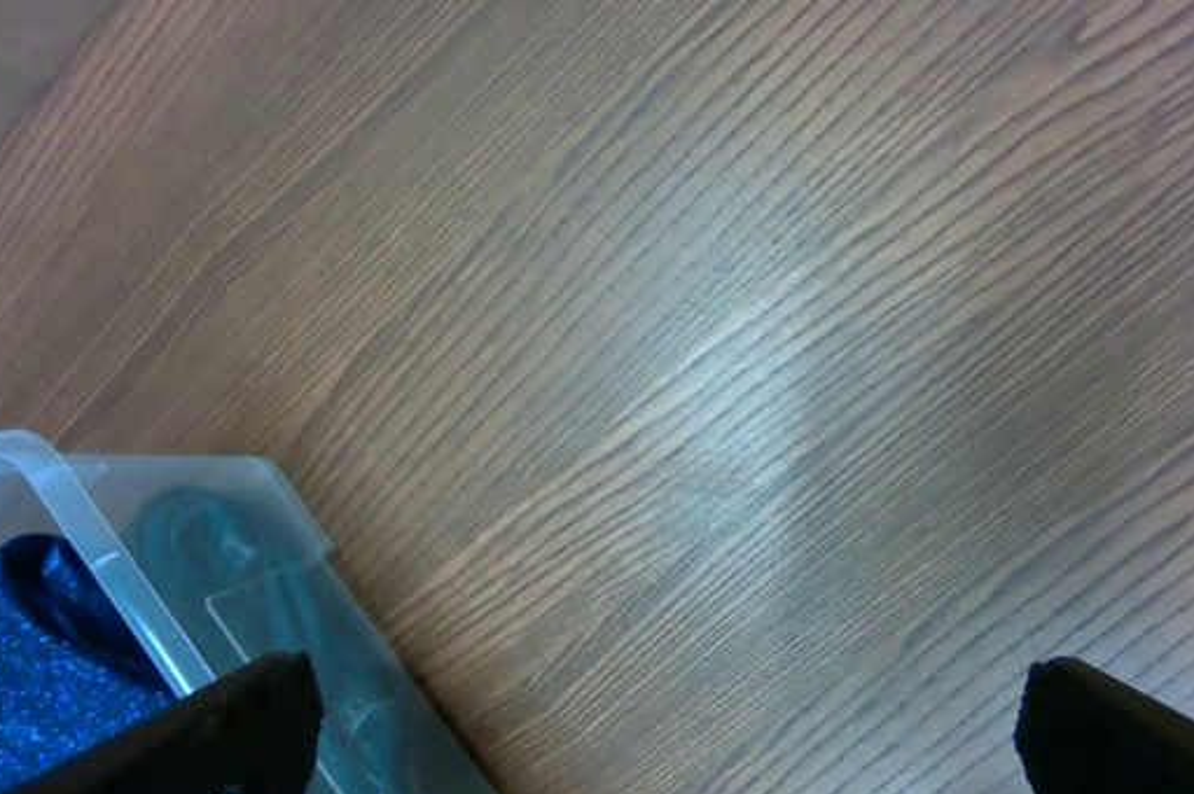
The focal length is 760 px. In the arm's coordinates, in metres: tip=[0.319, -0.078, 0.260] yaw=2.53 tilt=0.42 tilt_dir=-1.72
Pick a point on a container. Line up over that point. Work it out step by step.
Container: at (199, 540)
Spot straight below the gripper: (783, 461)
Gap right in the image ≈ -0.260 m
Gap up in the image ≈ -0.036 m
Image right, in the arm's axes = (cos(yaw), sin(yaw)) = (cos(2.53), sin(2.53)) = (-0.819, 0.574)
Image up, in the arm's axes = (-sin(yaw), cos(yaw)) = (-0.574, -0.819)
Move = gap right × image right + gap up × image up = -0.260 × (-0.819, 0.574) + (-0.036) × (-0.574, -0.819) = (0.234, -0.120) m
Target = tip + move = (0.319, -0.078) + (0.234, -0.120) = (0.553, -0.198) m
Length of the move = √(0.234² + (-0.120)²) = 0.263 m
Lined up to begin with (within 0.02 m)? 0.263 ≥ 0.02, so no
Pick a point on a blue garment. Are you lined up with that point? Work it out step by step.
Blue garment: at (45, 680)
Spot straight below the gripper: (783, 461)
Gap right in the image ≈ -0.289 m
Gap up in the image ≈ -0.086 m
Image right, in the arm's axes = (cos(yaw), sin(yaw)) = (cos(2.53), sin(2.53)) = (-0.819, 0.574)
Image up, in the arm's axes = (-sin(yaw), cos(yaw)) = (-0.574, -0.819)
Move = gap right × image right + gap up × image up = -0.289 × (-0.819, 0.574) + (-0.086) × (-0.574, -0.819) = (0.286, -0.095) m
Target = tip + move = (0.319, -0.078) + (0.286, -0.095) = (0.605, -0.173) m
Length of the move = √(0.286² + (-0.095)²) = 0.301 m
Lined up (within 0.02 m)? 0.301 ≥ 0.02, so no
